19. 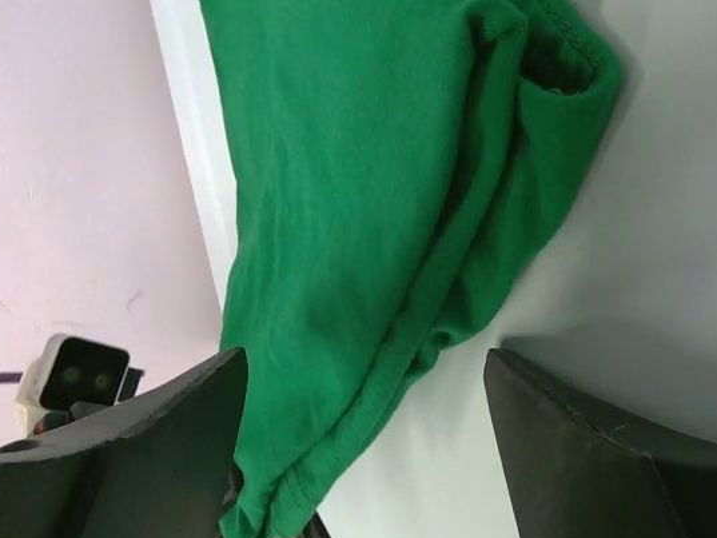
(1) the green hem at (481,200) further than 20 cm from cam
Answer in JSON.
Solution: {"value": false}
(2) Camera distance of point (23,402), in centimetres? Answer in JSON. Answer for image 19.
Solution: {"value_cm": 29}
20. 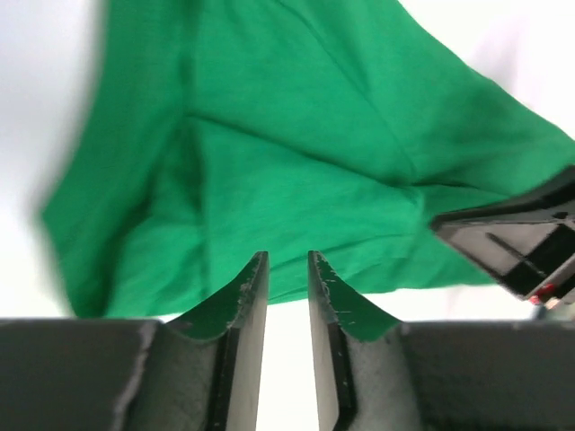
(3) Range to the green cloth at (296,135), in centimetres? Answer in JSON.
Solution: {"value_cm": 21}
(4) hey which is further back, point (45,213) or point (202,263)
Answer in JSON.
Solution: {"value": "point (202,263)"}
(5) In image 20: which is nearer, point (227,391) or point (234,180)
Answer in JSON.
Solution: {"value": "point (227,391)"}
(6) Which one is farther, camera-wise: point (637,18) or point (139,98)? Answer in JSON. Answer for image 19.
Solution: {"value": "point (139,98)"}
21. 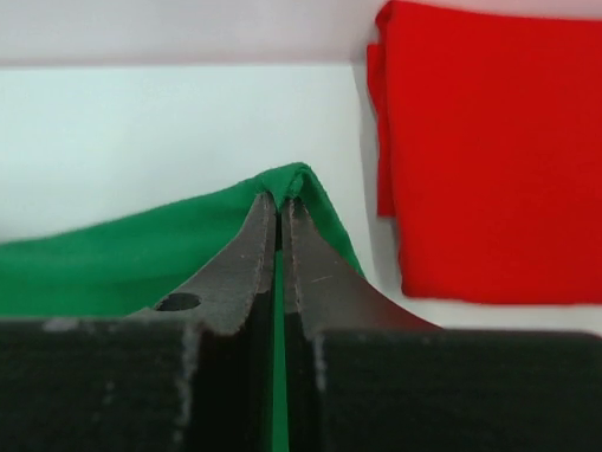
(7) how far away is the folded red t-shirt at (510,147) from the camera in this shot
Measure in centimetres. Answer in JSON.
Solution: {"value_cm": 33}
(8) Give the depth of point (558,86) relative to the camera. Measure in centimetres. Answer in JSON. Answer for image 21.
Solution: {"value_cm": 34}
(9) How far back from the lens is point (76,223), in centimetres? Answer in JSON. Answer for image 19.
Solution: {"value_cm": 74}
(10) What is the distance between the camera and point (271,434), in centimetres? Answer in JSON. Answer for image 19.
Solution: {"value_cm": 19}
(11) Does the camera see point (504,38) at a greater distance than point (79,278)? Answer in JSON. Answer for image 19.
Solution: {"value": false}
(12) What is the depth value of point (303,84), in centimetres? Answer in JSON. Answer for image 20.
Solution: {"value_cm": 21}
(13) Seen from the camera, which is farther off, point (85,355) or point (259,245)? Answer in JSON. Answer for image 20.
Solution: {"value": "point (259,245)"}
